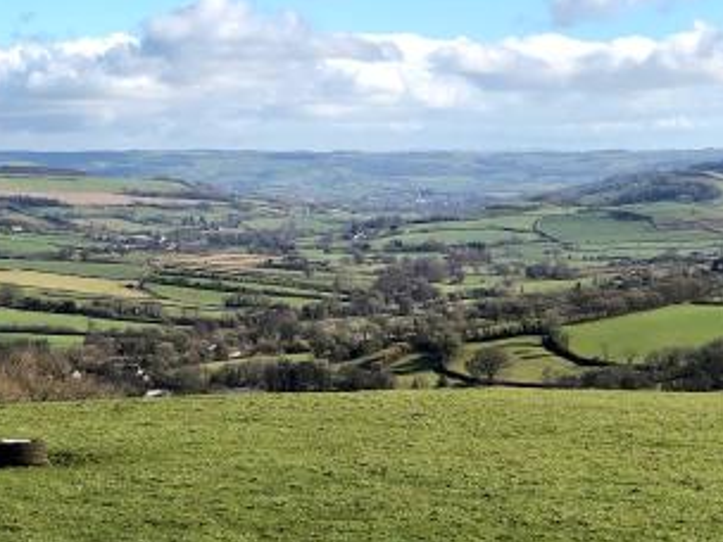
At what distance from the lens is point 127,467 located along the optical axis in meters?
27.0

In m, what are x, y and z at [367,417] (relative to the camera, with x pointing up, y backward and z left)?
(-3.78, -33.90, -0.15)

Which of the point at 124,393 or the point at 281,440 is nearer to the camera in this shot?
the point at 281,440

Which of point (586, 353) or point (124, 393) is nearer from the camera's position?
point (124, 393)

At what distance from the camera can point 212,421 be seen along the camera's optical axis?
33.3 meters

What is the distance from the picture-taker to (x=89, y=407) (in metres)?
37.6

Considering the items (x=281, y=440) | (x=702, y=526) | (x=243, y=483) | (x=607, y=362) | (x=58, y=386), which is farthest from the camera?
(x=607, y=362)

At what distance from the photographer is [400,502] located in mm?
23023

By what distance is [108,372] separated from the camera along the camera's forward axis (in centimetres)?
7089

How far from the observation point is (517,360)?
77294mm

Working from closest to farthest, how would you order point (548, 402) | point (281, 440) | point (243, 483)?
point (243, 483)
point (281, 440)
point (548, 402)

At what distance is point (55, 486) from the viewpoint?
81.9 feet

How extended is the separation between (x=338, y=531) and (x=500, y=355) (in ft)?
182

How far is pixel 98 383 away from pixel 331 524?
44.6 m

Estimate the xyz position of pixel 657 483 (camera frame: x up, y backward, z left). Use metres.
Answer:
(-3.96, -24.49, -5.50)

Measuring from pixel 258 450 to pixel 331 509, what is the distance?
637 centimetres

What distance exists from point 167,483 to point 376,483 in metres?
3.98

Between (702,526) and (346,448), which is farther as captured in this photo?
(346,448)

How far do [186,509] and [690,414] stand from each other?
1606 cm

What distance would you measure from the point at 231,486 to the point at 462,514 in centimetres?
476

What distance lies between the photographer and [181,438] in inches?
1199

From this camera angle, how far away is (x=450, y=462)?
27121mm

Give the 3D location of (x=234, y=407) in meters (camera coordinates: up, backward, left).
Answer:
(-3.78, -36.19, 3.51)
